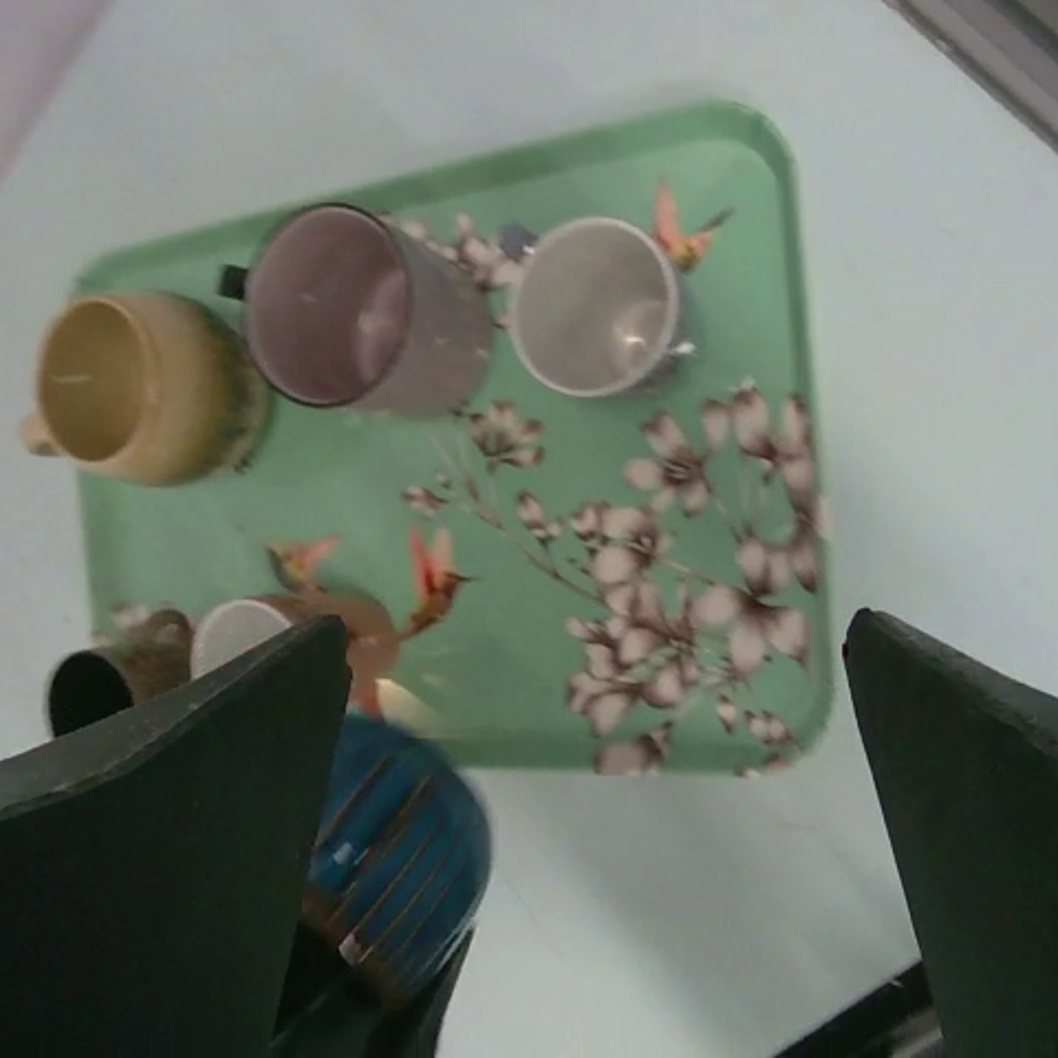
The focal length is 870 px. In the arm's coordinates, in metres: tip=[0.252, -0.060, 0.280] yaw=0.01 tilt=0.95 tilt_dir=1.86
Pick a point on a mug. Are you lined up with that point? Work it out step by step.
Mug: pixel (148, 395)
Going straight down, the gripper lands at: (810, 573)
Error right in the picture ≈ -0.292 m
Error up in the picture ≈ 0.085 m
Picture right, in the arm's axes = (cos(yaw), sin(yaw)) = (cos(0.01), sin(0.01)) = (1.000, 0.010)
Picture up, in the arm's axes = (-sin(yaw), cos(yaw)) = (-0.010, 1.000)
Move = error right × picture right + error up × picture up = -0.292 × (1.000, 0.010) + 0.085 × (-0.010, 1.000) = (-0.293, 0.082) m
Goal = tip + move = (0.252, -0.060) + (-0.293, 0.082) = (-0.041, 0.022) m
Distance to move = √((-0.293)² + 0.082²) = 0.304 m
Lined up (within 0.02 m)? 0.304 ≥ 0.02, so no
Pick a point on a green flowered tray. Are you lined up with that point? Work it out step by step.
Green flowered tray: pixel (633, 627)
Going straight down, the gripper lands at: (810, 573)
Error right in the picture ≈ -0.085 m
Error up in the picture ≈ -0.027 m
Picture right, in the arm's axes = (cos(yaw), sin(yaw)) = (cos(0.01), sin(0.01)) = (1.000, 0.010)
Picture up, in the arm's axes = (-sin(yaw), cos(yaw)) = (-0.010, 1.000)
Move = error right × picture right + error up × picture up = -0.085 × (1.000, 0.010) + (-0.027) × (-0.010, 1.000) = (-0.085, -0.028) m
Goal = tip + move = (0.252, -0.060) + (-0.085, -0.028) = (0.167, -0.088) m
Distance to move = √((-0.085)² + (-0.028)²) = 0.089 m
Lined up (within 0.02 m)? 0.089 ≥ 0.02, so no
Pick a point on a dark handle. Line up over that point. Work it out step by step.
Dark handle: pixel (232, 276)
Going straight down, the gripper lands at: (810, 573)
Error right in the picture ≈ -0.255 m
Error up in the picture ≈ 0.141 m
Picture right, in the arm's axes = (cos(yaw), sin(yaw)) = (cos(0.01), sin(0.01)) = (1.000, 0.010)
Picture up, in the arm's axes = (-sin(yaw), cos(yaw)) = (-0.010, 1.000)
Move = error right × picture right + error up × picture up = -0.255 × (1.000, 0.010) + 0.141 × (-0.010, 1.000) = (-0.256, 0.138) m
Goal = tip + move = (0.252, -0.060) + (-0.256, 0.138) = (-0.004, 0.078) m
Distance to move = √((-0.256)² + 0.138²) = 0.291 m
Lined up before moving (within 0.02 m)? 0.291 ≥ 0.02, so no
